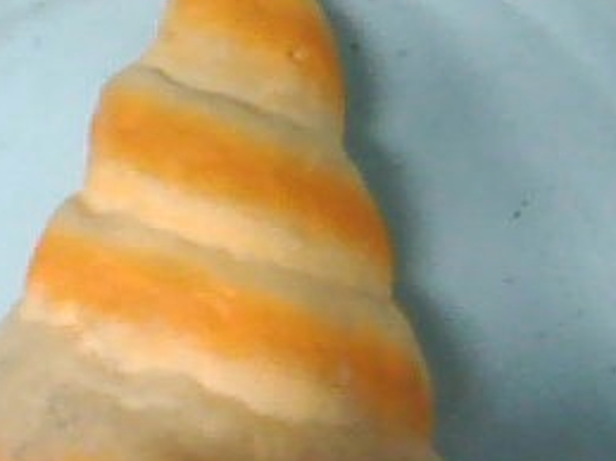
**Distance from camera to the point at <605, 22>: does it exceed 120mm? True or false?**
True

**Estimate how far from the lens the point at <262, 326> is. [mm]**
173mm, roughly.

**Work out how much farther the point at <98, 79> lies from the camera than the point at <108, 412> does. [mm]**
49mm farther.

